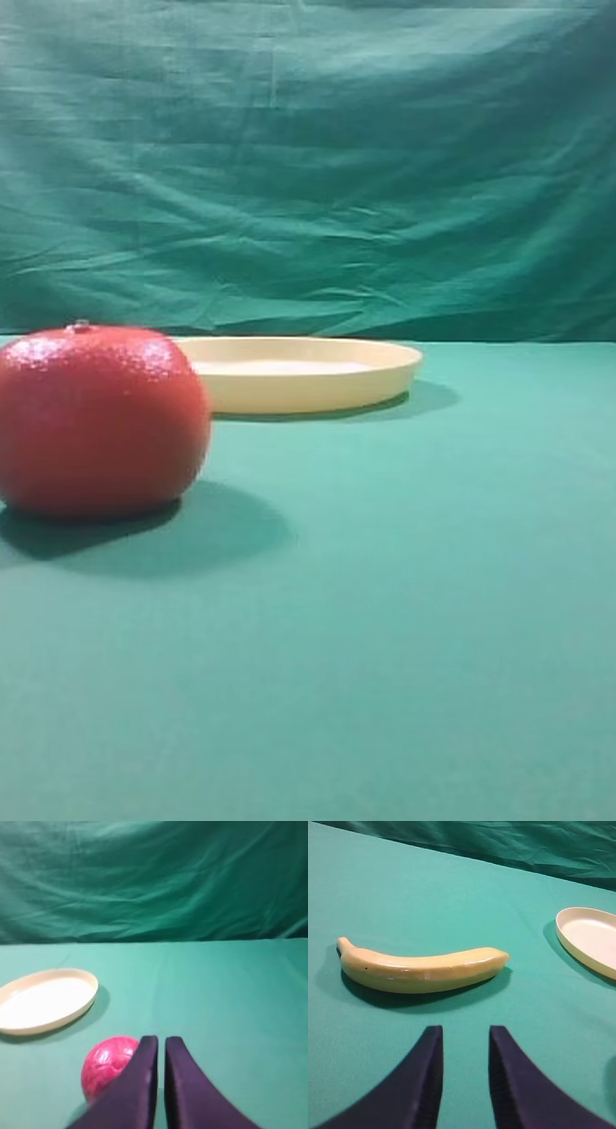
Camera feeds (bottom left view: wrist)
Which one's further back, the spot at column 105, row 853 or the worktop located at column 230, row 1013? spot at column 105, row 853
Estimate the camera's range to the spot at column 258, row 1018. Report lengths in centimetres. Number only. 46.3
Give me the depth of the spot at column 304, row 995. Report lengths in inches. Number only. 19.8
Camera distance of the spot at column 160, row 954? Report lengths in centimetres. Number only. 66.1
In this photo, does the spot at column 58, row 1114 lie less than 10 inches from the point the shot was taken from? No
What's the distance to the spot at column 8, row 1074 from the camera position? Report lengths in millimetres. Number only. 410
